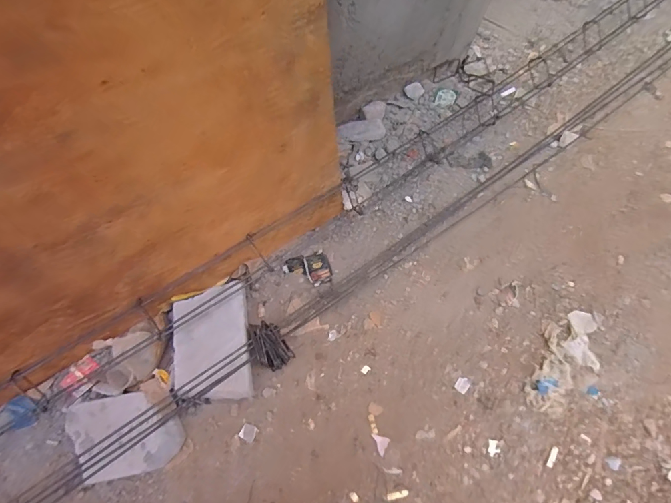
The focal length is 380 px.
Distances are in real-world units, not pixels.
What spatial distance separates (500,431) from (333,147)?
90.7 cm

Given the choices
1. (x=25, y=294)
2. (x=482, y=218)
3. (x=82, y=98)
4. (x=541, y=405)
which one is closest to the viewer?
(x=82, y=98)

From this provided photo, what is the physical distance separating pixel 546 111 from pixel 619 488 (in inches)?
47.39

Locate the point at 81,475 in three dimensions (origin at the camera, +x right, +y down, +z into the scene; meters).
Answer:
(-0.611, 0.538, 0.910)

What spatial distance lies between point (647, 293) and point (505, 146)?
649mm

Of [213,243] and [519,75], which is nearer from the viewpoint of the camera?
[213,243]

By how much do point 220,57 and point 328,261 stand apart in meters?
0.67

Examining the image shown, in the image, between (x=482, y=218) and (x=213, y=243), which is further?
(x=482, y=218)

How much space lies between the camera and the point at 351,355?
1.11m

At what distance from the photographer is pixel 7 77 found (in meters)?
0.51

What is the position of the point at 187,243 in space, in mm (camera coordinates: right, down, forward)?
(-372, -21, 949)

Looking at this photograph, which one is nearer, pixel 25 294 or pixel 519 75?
pixel 25 294

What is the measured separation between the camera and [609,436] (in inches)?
41.21

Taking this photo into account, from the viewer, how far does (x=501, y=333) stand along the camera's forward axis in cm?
115.0

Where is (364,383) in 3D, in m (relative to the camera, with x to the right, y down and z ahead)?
(0.083, 0.380, 1.087)

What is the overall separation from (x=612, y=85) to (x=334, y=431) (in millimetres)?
1584

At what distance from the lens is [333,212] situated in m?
1.21

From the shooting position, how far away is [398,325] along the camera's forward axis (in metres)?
1.15

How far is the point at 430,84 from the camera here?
4.526 feet

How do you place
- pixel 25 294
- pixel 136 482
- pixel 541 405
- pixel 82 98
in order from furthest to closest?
pixel 541 405 → pixel 136 482 → pixel 25 294 → pixel 82 98

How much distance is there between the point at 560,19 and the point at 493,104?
51.0 centimetres

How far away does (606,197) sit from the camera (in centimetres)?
131.1

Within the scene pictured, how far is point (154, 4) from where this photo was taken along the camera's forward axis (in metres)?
0.54
